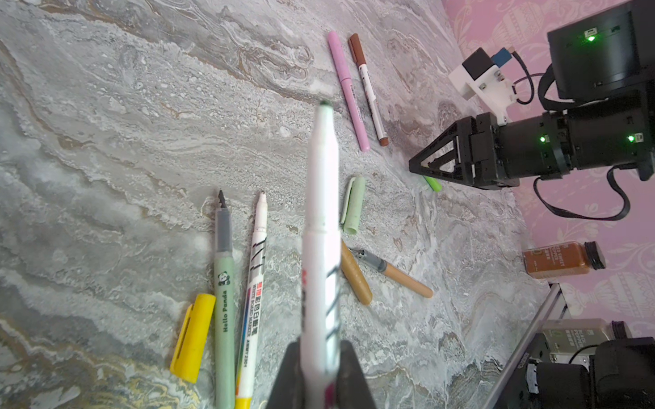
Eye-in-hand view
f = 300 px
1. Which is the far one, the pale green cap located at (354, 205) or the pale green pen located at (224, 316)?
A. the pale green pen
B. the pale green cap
B.
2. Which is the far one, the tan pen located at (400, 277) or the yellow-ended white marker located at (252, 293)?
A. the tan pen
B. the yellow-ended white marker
A.
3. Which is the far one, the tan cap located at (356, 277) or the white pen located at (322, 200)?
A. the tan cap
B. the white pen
A.
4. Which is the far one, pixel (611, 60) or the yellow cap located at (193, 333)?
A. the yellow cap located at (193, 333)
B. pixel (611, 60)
B.
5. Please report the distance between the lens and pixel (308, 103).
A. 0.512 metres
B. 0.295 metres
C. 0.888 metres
B.
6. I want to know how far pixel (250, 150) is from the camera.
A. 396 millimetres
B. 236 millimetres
B.
